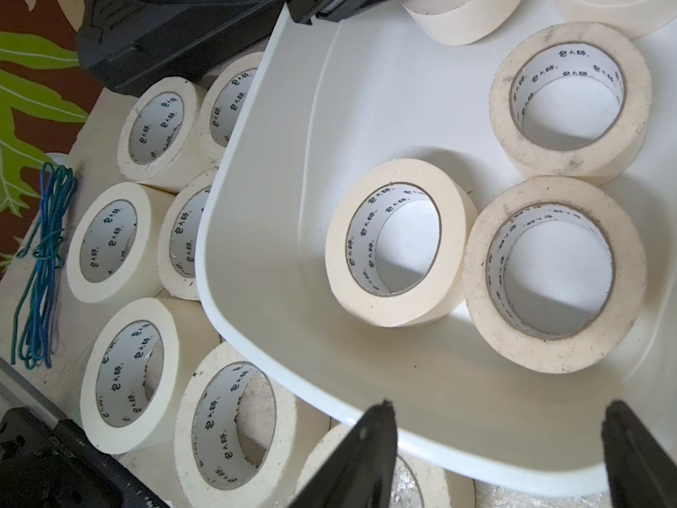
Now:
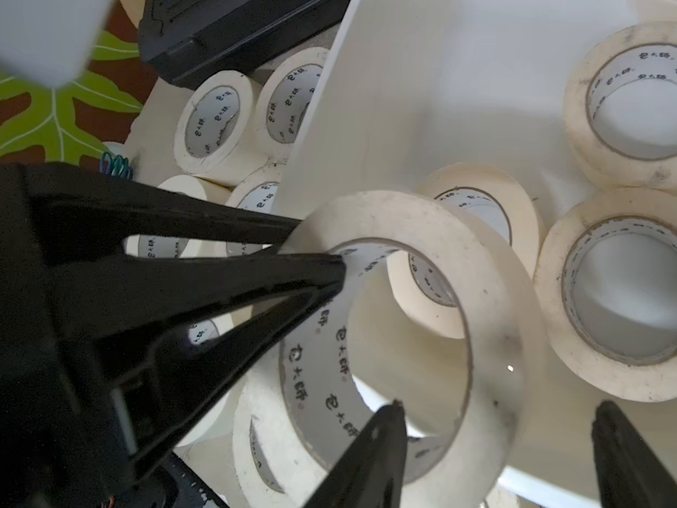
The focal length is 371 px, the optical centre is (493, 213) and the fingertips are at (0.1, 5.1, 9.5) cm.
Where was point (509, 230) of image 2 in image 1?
[439, 222]
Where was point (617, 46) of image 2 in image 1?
[538, 45]
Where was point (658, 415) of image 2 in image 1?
[569, 385]
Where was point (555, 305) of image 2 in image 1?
[479, 289]
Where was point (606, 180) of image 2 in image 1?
[528, 171]
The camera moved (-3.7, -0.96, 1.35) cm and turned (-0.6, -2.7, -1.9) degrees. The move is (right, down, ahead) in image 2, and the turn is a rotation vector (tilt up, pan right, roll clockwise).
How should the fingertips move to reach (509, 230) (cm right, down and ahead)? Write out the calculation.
In image 1: (439, 222)
Lens distortion: small
Without the rotation = (439, 222) rotated by (0.6, 2.7, 1.9) degrees = (457, 217)
Parallax in x = 457 − 509 = -52 px
Pixels from centre = 457 − 493 = -36 px
Depth = (focal length × move right − pixels from centre × move ahead) ÷ parallax = (371 × (-3.7) − (-36) × 1.35) ÷ (-52) = (-1372.7 − (-48.6)) ÷ (-52) = -1324.1 ÷ (-52) = 25.5 cm
Right of the camera = (x − centre x) × depth ÷ focal length = (509 − 493) × 25.5 ÷ 371 = 1.1 cm
Down from the camera = (y − centre y) × depth ÷ focal length = (230 − 213) × 25.5 ÷ 371 = 1.2 cm
Offset = (right, down, depth) − fingertips = (1.1, 1.2, 25.5) − (0.1, 5.1, 9.5) = (1.0, -3.9, 16.0) cm
Between the fingers? no
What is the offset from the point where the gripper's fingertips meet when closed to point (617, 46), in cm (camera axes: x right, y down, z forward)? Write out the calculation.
In image 1: (538, 45)
Lens distortion: small
Without the rotation = (538, 45) rotated by (0.6, 2.7, 1.9) degrees = (562, 41)
Parallax in x = 562 − 617 = -55 px
Pixels from centre = 562 − 493 = 69 px
Depth = (focal length × move right − pixels from centre × move ahead) ÷ parallax = (371 × (-3.7) − 69 × 1.35) ÷ (-55) = (-1372.7 − 93.15) ÷ (-55) = -1465.85 ÷ (-55) = 26.7 cm
Right of the camera ≈ 9.0 cm
Down from the camera ≈ -11.3 cm
Offset = (right, down, depth) − fingertips = (9.0, -11.3, 26.7) − (0.1, 5.1, 9.5) = (8.9, -16.4, 17.2) cm
Between the fingers? no
